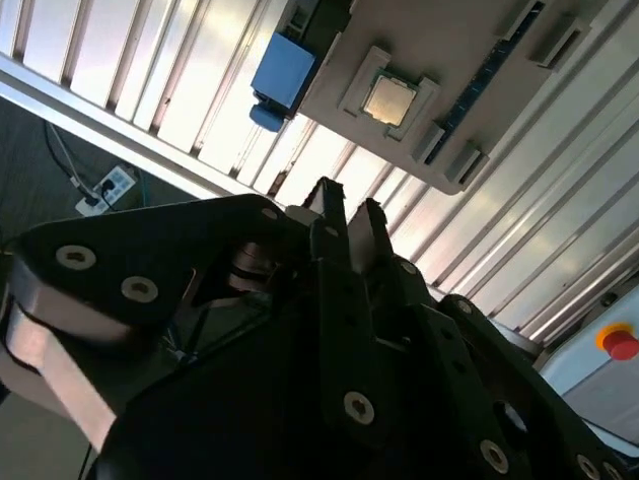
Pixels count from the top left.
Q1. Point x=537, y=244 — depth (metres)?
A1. Maybe 0.40 metres.

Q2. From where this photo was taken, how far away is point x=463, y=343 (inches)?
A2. About 4 inches from the camera.

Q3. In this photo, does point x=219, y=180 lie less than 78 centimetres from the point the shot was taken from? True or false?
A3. True

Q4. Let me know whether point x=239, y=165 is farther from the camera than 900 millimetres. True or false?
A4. False

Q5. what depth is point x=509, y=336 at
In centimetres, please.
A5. 46 centimetres or so.

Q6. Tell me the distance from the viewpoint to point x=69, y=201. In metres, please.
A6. I'd say 1.32 metres.

